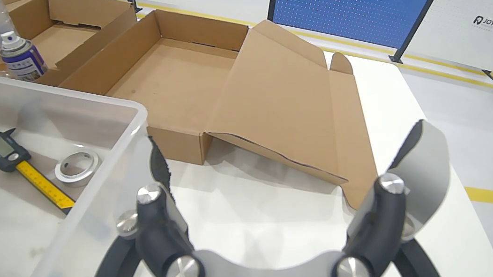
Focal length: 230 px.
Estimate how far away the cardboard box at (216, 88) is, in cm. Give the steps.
Physical span: about 48.0 cm
Edges: (93, 56), (366, 128)
Span in pixels = sqrt((366 - 93)^2 + (128 - 56)^2) = 282 px
Distance = focal length * physical span / span in pixels = 230 * 48.0 / 282 = 39.1 cm
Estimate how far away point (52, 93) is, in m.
0.240
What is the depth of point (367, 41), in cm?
243.8
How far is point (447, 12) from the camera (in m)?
2.104
